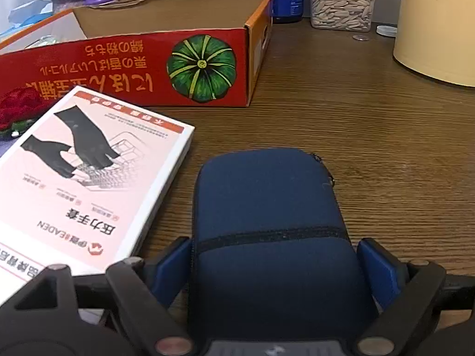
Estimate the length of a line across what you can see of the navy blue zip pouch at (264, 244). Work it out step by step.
True size ~ 6.0 cm
Opposite edges: (193, 244), (351, 244)
Size in pixels = 351 - 193 = 158 px
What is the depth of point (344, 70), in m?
0.362
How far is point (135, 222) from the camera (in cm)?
15.3
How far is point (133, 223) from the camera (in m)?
0.152
